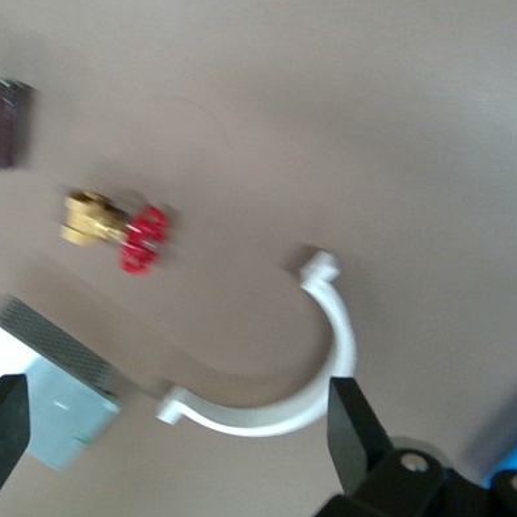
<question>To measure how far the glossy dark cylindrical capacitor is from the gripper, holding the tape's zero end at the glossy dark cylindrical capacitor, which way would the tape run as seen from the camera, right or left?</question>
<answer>Right.</answer>
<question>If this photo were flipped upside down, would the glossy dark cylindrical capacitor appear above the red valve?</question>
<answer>No.</answer>
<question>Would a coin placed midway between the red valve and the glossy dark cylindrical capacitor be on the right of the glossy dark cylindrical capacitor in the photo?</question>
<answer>Yes.</answer>
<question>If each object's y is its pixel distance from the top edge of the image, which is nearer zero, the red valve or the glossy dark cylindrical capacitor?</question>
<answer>The glossy dark cylindrical capacitor.</answer>
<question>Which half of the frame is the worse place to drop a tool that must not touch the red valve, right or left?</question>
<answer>Left.</answer>
